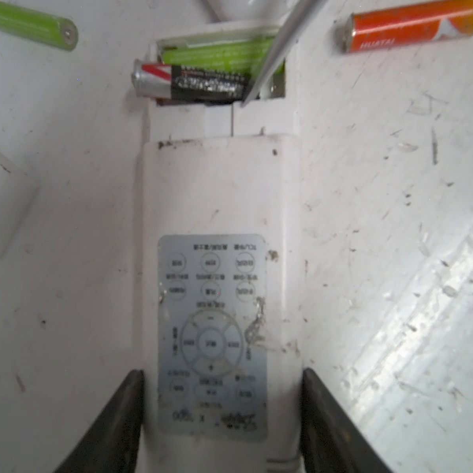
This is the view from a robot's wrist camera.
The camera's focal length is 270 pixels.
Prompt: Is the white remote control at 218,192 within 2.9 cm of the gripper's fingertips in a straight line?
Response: nope

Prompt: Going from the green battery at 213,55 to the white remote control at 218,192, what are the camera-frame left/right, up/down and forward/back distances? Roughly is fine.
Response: right 0 cm / down 4 cm / back 1 cm

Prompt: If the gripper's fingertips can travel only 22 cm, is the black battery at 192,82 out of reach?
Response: nope

